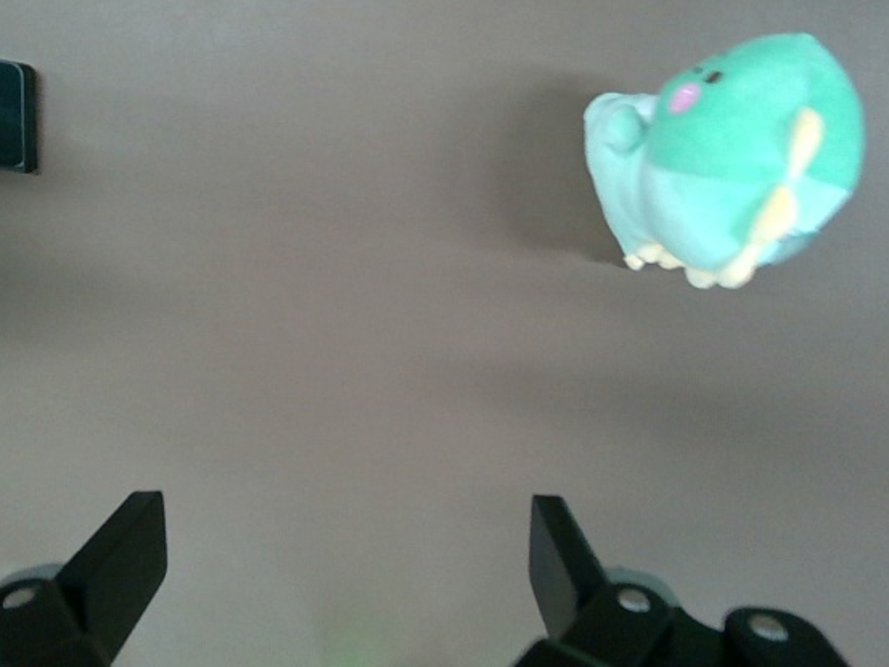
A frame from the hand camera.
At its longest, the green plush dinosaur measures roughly 168 mm.
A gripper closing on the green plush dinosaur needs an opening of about 111 mm.
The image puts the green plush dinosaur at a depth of 310 mm.
